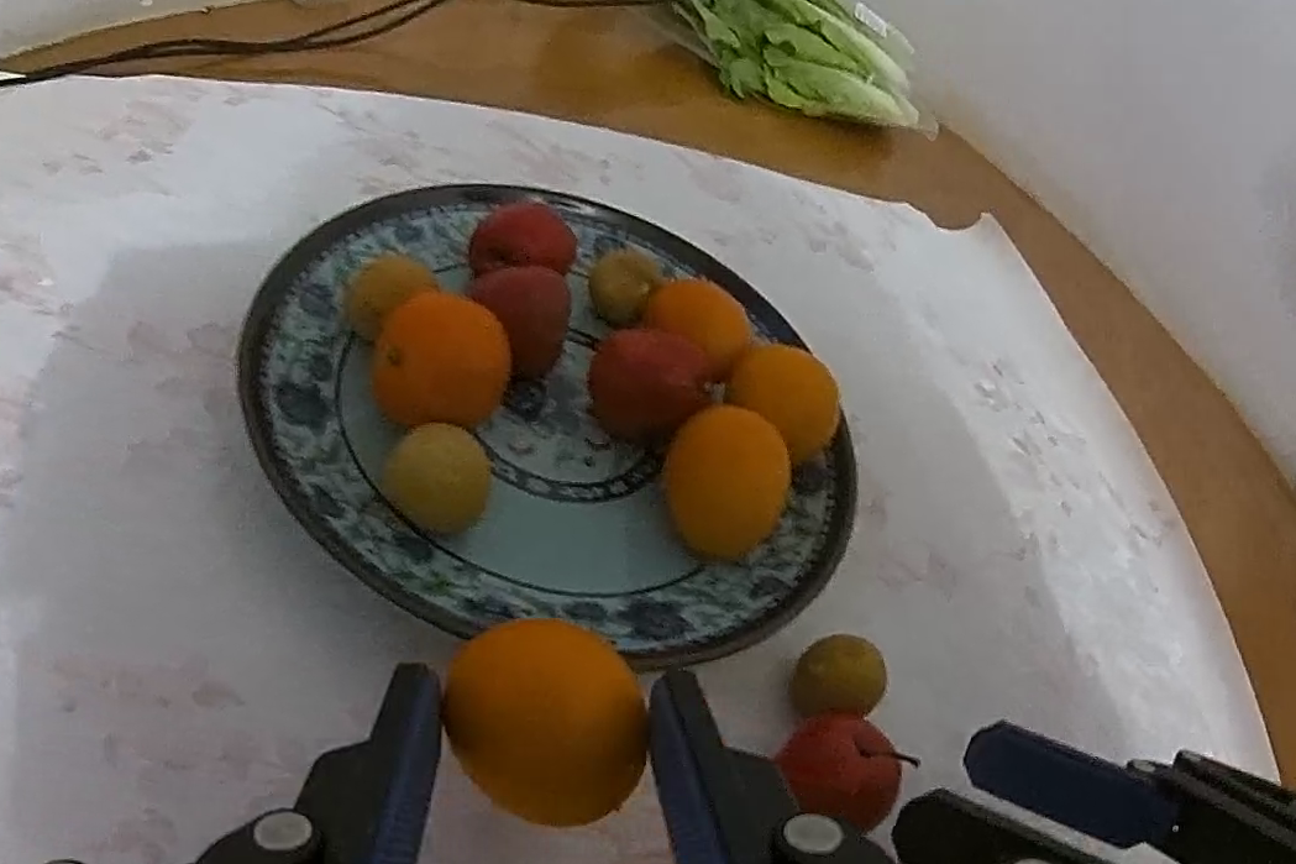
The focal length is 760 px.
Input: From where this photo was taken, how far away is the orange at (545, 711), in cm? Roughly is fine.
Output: ~11 cm
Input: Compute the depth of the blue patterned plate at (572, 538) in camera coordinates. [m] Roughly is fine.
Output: ~0.19 m
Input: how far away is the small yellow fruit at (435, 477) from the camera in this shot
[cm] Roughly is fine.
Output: ~17 cm
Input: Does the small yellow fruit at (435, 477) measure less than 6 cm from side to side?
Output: yes
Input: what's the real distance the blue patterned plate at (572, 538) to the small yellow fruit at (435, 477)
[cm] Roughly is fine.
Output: ~4 cm
